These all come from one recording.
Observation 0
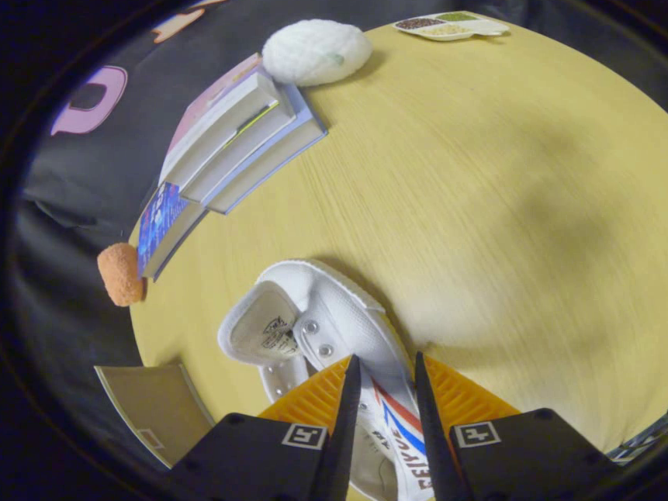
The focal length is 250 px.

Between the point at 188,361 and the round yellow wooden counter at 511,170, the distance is 49.4 cm.
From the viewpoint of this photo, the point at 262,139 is 23.3 cm away.
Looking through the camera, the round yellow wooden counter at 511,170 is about 14.0 cm away.
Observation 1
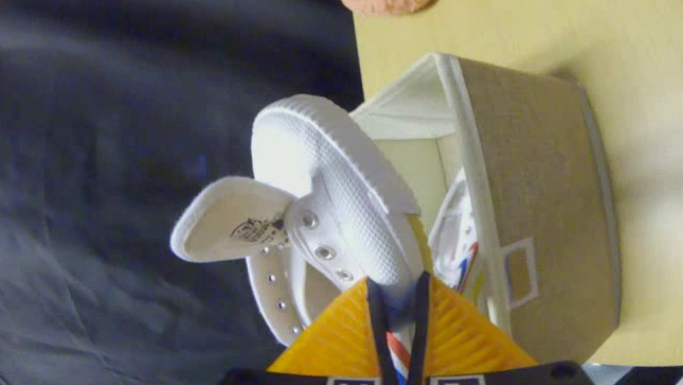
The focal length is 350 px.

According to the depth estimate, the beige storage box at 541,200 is 19.1 cm from the camera.
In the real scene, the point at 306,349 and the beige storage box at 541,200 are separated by 17.1 cm, point to point.
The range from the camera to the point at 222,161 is 63.3 cm.
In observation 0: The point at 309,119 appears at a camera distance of 21.7 cm.
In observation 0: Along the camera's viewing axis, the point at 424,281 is 16.2 cm out.
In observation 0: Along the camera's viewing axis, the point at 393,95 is 21.1 cm out.
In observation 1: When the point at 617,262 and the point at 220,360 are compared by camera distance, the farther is the point at 220,360.
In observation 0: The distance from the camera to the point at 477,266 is 14.4 cm.
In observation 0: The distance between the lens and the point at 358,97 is 23.3 cm.
